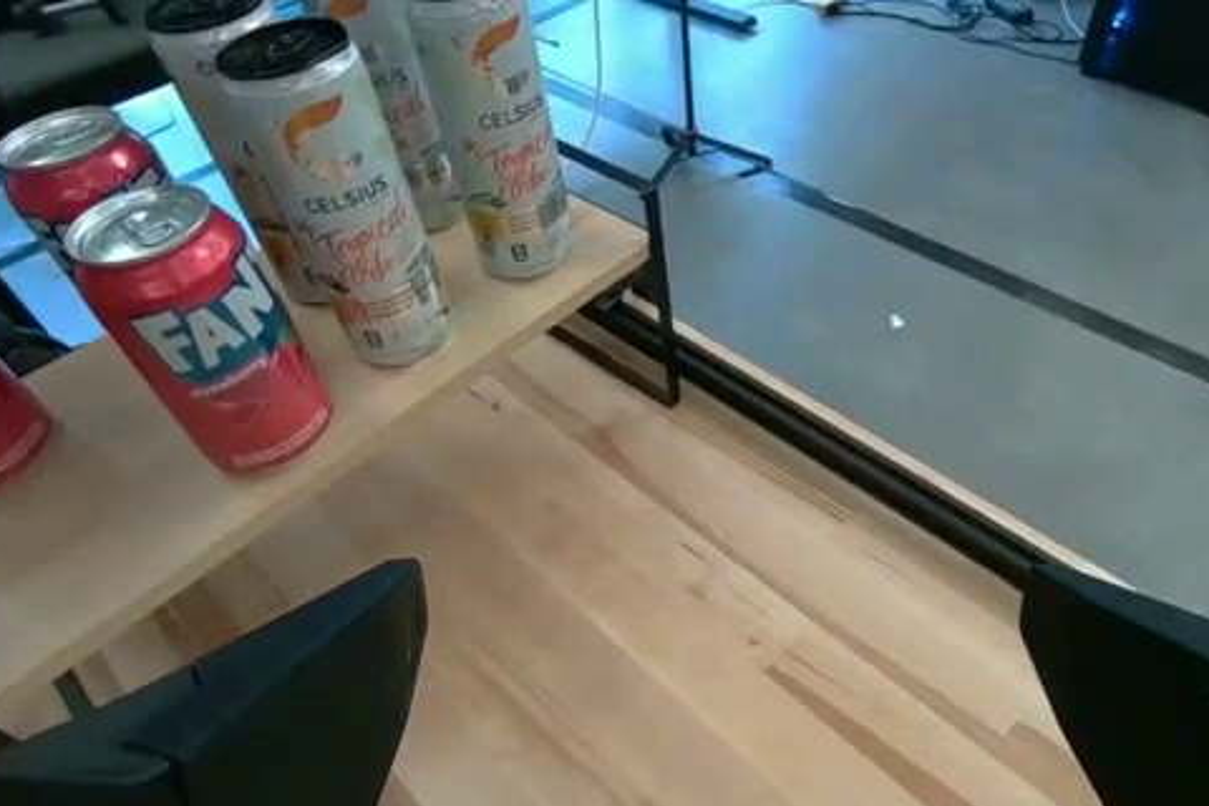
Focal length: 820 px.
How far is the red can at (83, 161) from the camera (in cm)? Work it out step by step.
Real span ≈ 6.0 cm
Edges: (21, 215), (125, 127)
Span in pixels = √((125 - 21)² + (215 - 127)²) = 136 px
Depth = focal length · real span / span in pixels = 820 · 6.0 / 136 = 36.2 cm
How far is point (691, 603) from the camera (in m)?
0.494
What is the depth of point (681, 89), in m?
2.741
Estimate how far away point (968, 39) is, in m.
2.823
